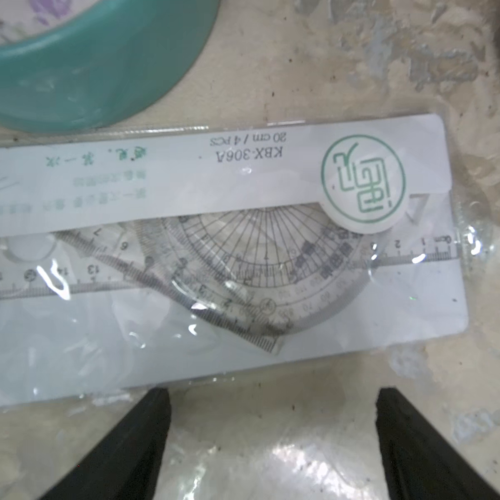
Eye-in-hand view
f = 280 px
Along the approach vector, what's the offset from the TCP to the ruler pack at (192, 260)? Reply in plain English. Depth-wise, along the approach, the ruler pack at (192, 260) lies in front of the fingers by 0.8 inches.
Move the end effector until it points at the ruler pack at (192, 260) — how far in each direction, sideways and vertical? Reply in plain English. To point right at the ruler pack at (192, 260), I need to shift 1.2 inches to the left and 1.6 inches up.
